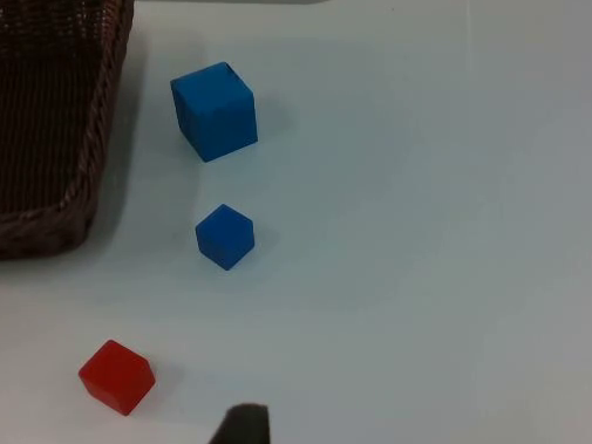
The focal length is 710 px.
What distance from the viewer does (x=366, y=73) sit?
648 mm

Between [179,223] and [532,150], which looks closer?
[179,223]

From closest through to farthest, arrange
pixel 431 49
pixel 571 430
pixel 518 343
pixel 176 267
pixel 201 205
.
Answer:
pixel 571 430 < pixel 518 343 < pixel 176 267 < pixel 201 205 < pixel 431 49

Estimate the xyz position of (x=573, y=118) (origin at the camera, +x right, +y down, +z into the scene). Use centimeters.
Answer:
(22.7, -8.4, 59.4)

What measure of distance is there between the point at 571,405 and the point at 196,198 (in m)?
0.298

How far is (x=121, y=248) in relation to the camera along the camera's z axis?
0.513m

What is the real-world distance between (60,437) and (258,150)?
0.271 m

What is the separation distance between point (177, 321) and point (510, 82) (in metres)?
0.361

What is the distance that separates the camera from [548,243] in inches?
19.80

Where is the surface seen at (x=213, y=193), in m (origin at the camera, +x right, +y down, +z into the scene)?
(-0.063, -0.022, 0.549)

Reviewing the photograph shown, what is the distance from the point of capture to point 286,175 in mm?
560

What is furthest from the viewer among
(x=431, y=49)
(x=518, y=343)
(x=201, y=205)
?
(x=431, y=49)

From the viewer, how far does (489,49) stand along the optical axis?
663 mm

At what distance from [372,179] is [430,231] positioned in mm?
67

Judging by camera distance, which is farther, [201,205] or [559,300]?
[201,205]

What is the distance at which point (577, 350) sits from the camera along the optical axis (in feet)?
1.448

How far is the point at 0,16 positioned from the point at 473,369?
1.617ft

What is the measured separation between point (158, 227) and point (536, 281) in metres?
0.269

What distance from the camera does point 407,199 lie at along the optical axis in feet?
1.761

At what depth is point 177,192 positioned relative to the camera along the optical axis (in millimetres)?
551

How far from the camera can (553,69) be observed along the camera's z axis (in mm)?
639

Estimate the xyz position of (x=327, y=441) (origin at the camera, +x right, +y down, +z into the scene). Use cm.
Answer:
(1.8, 12.7, 40.6)
